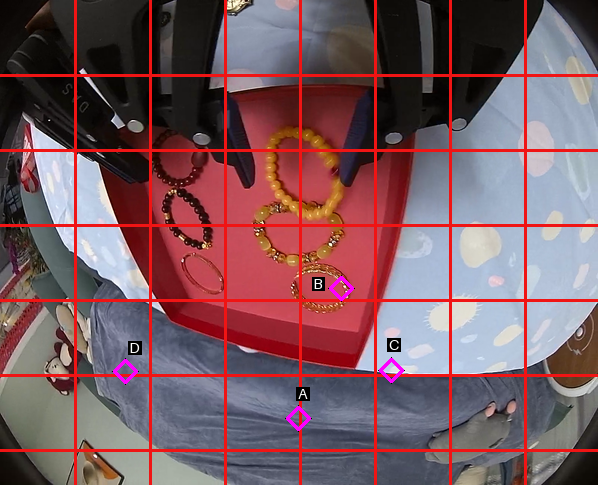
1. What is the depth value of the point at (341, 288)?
21.3 centimetres
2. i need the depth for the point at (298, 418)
69.0 centimetres
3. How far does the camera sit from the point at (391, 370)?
29.2 centimetres
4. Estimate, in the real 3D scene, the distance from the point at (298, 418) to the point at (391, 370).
63.8 centimetres
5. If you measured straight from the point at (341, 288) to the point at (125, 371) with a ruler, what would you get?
130.7 centimetres
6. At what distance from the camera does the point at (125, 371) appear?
82.1 centimetres
